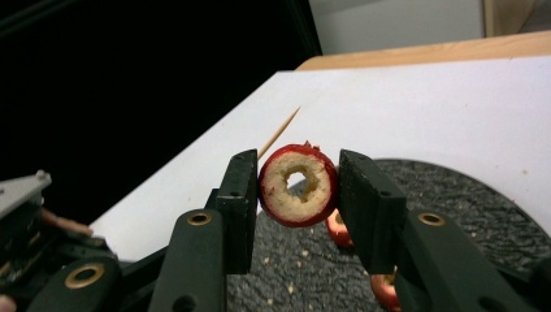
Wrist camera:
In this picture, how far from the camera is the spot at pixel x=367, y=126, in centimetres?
~32.7 cm
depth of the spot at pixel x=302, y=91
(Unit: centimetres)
~49.1 cm
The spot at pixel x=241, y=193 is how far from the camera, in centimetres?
~7.5 cm
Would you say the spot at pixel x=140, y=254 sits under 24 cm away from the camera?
no
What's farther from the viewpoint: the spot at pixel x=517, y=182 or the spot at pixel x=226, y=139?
the spot at pixel x=226, y=139
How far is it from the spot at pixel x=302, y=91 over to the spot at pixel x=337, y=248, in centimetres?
~33.3 cm
